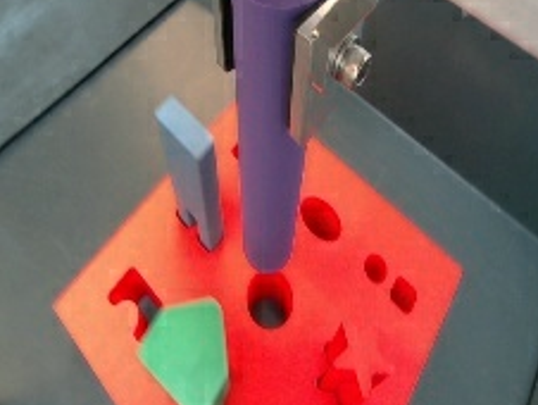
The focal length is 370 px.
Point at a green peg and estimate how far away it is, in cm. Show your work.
Location: (189, 363)
Edge pixels: (144, 365), (227, 365)
Apparent size = 227 - 144 = 83 px
True size ≈ 3.8 cm
Depth = focal length * true size / apparent size = 370 * 3.8 / 83 = 16.9 cm
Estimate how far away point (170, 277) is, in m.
0.292
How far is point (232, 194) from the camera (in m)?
0.326
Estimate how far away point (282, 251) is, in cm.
22.6
